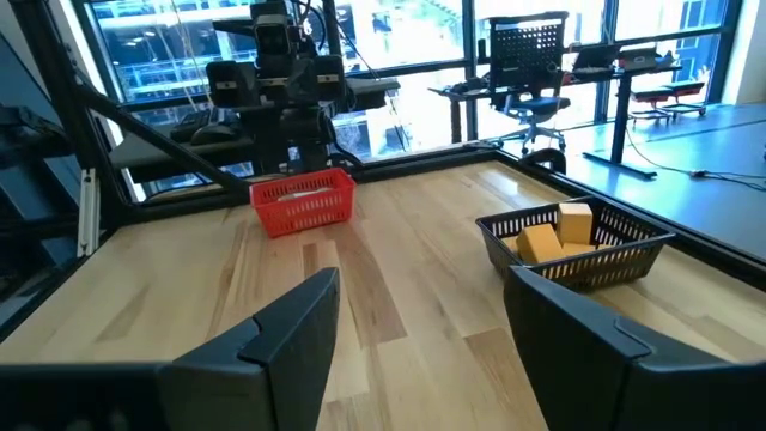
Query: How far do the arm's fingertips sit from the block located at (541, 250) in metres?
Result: around 0.301 m
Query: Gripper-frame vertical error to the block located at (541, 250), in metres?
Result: down 0.109 m
